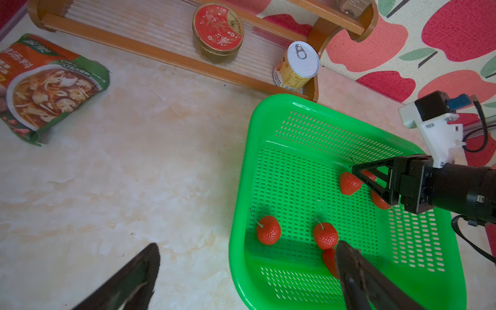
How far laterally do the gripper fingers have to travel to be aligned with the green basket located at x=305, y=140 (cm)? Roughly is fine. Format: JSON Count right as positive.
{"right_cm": 11}
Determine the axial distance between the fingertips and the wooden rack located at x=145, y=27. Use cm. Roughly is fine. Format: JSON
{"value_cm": 34}
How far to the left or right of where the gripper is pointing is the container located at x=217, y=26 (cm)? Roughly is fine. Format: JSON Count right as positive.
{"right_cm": -5}
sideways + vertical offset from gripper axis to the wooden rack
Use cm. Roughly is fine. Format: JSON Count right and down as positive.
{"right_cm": -19, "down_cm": -14}
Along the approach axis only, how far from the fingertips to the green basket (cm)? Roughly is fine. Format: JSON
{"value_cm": 24}
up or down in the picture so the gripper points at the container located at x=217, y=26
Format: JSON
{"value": "up"}
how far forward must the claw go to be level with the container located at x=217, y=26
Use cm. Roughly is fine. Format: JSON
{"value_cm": 33}
